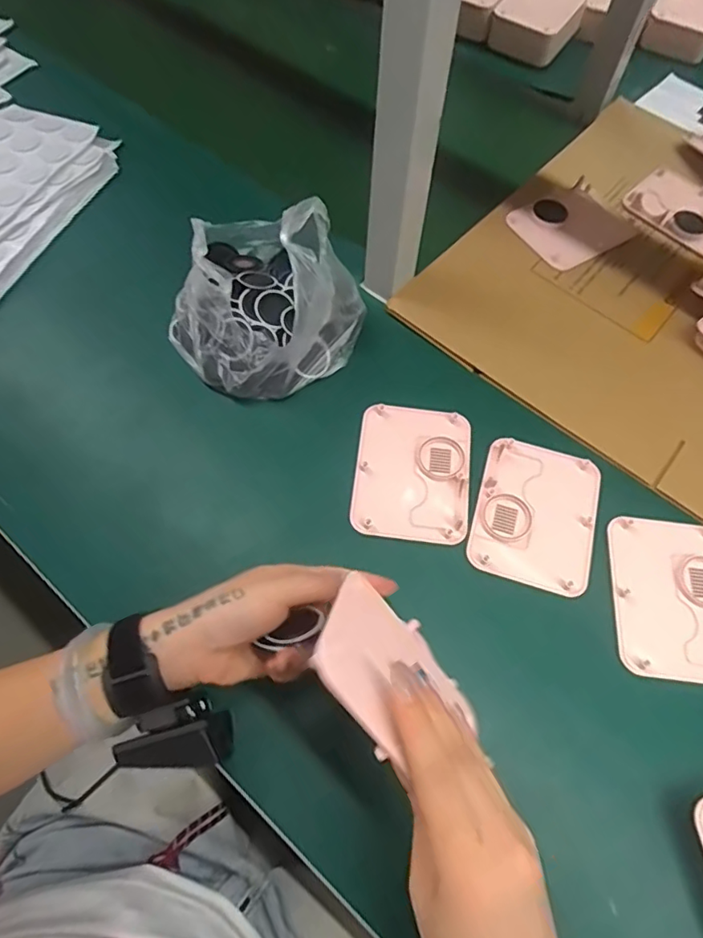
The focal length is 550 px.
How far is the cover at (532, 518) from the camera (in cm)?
46.4
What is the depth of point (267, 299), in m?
0.447
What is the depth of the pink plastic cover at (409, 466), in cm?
47.8
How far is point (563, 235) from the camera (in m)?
0.610
